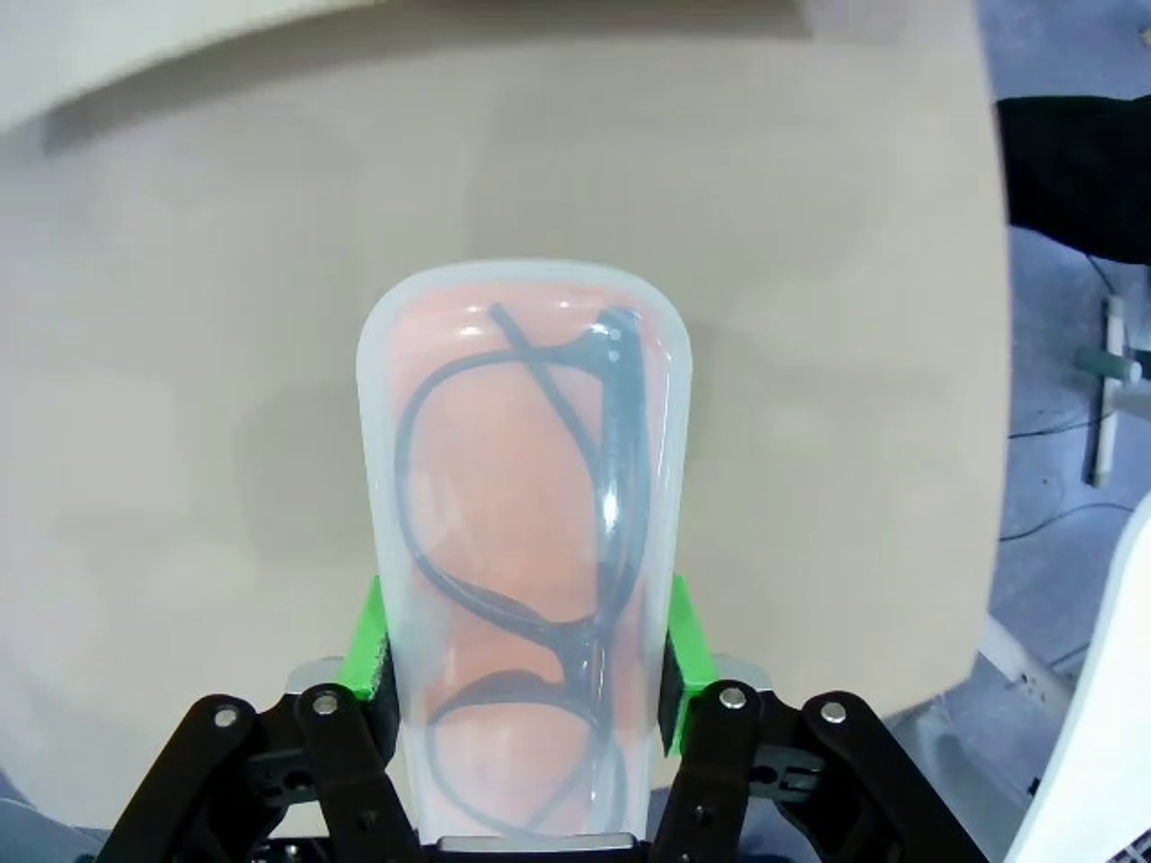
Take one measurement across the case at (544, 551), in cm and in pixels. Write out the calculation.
Real size ≈ 5.6 cm
Endpoints: (378, 551), (673, 551)
Size in the image = 673 - 378 = 295 px
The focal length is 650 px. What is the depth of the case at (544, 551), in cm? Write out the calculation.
Depth = focal length × real size / size in the image = 650 × 5.6 / 295 = 12.3 cm
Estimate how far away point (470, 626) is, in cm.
12.1
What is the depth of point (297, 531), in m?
0.236
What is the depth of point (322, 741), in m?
0.086
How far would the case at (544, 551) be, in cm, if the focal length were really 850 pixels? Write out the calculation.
Depth = focal length × real size / size in the image = 850 × 5.6 / 295 = 16.1 cm
